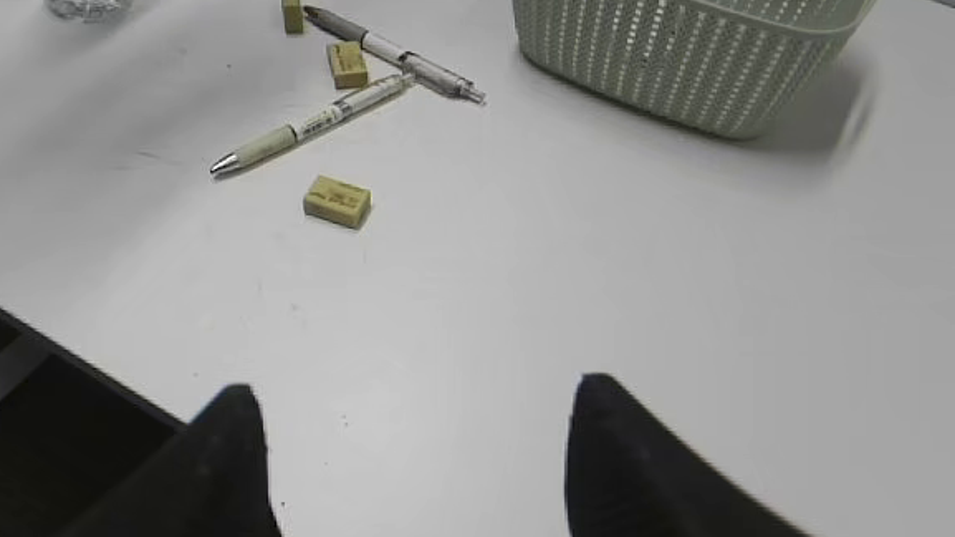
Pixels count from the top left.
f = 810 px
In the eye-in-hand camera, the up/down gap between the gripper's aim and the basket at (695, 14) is seventeen millimetres up.
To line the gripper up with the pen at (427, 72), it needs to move twelve millimetres right.
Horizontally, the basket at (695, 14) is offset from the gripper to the right.
